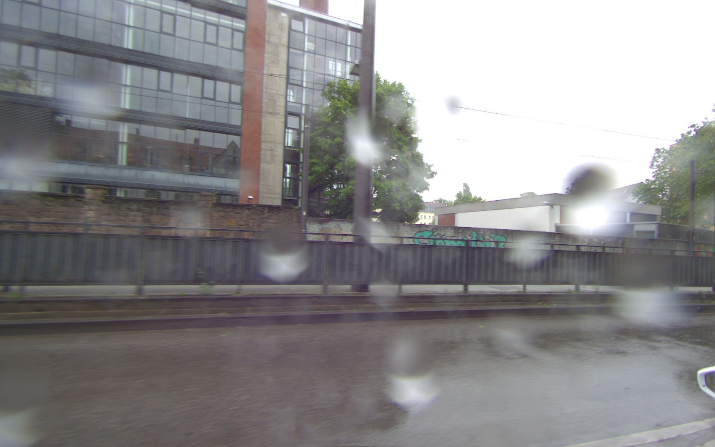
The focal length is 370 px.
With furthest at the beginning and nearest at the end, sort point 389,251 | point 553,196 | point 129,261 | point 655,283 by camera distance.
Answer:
point 553,196 → point 655,283 → point 389,251 → point 129,261

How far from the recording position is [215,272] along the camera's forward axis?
6218 mm

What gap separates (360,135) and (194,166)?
17565mm

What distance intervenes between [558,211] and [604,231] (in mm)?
4006

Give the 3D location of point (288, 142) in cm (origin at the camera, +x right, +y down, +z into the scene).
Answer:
(-532, -592, 2703)

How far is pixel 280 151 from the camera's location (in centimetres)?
2683

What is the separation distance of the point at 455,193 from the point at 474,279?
5429 centimetres

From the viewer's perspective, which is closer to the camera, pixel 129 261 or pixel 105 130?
pixel 129 261

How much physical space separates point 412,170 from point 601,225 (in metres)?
12.9

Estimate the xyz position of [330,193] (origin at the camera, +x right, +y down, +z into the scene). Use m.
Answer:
(-2.25, -2.39, 27.49)

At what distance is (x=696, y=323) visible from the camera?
365 inches

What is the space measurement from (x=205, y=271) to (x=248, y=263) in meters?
0.65

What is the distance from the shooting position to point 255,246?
605 cm

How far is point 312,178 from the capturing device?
24384 millimetres

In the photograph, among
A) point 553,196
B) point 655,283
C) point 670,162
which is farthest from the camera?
point 670,162

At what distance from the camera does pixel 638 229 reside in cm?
2201

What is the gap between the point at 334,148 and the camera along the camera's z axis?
23.6 meters

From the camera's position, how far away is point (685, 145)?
137ft

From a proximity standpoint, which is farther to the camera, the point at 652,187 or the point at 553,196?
the point at 652,187

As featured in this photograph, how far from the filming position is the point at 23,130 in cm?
2177

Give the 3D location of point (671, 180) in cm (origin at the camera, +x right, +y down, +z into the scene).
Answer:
(3817, -540, 4488)

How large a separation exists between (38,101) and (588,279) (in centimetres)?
2461

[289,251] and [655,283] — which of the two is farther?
[655,283]
